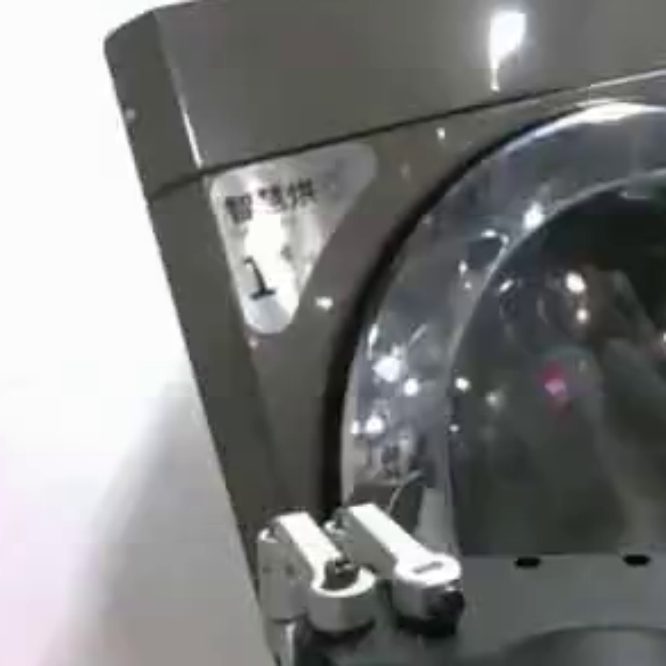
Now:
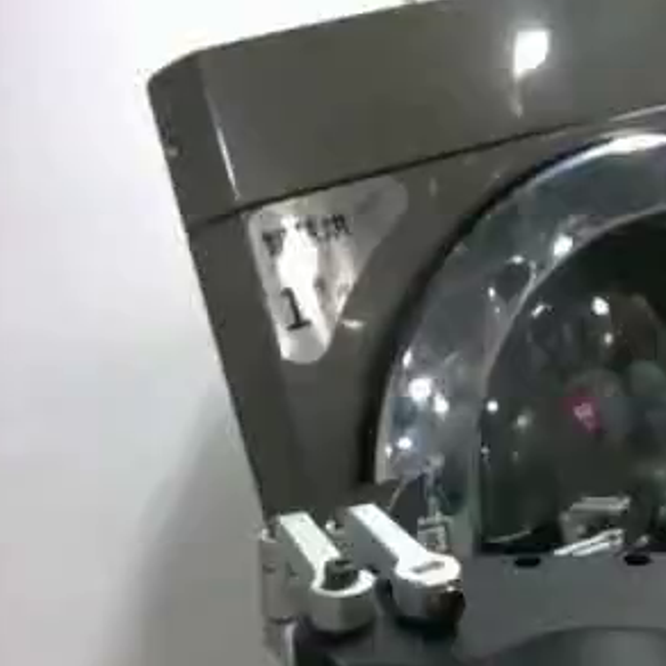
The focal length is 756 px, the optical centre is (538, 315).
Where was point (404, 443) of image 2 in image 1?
[372, 420]
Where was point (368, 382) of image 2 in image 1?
[334, 354]
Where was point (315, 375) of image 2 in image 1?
[280, 345]
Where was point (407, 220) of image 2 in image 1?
[374, 188]
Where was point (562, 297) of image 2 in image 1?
[534, 270]
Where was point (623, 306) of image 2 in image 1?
[597, 281]
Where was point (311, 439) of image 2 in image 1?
[276, 411]
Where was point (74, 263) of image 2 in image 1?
[31, 236]
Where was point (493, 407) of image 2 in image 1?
[463, 383]
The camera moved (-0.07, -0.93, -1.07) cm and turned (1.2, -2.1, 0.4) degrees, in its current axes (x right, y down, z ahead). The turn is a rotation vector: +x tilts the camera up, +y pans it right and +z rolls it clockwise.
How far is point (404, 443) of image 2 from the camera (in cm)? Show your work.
Same point in image 1: (372, 420)
Lens distortion: small
With the camera's turn undone = (372, 420) rotated by (-1.2, 2.1, -0.4) degrees = (401, 436)
Shift in y = 436 − 443 = -7 px, too small to triangulate
Depth by eye ≈ 54.8 cm
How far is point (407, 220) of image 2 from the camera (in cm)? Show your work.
Same point in image 1: (374, 188)
Lens distortion: small
With the camera's turn undone = (374, 188) rotated by (-1.2, 2.1, -0.4) degrees = (402, 206)
Shift in y = 206 − 220 = -14 px
Pixels from centre = 206 − 315 = -109 px
Depth = (focal length × move down − pixels from centre × move ahead) ÷ shift = (756 × (-0.93) − (-109) × (-1.07)) ÷ (-14) = (-703.08 − 116.63) ÷ (-14) = -819.71 ÷ (-14) = 58.6 cm
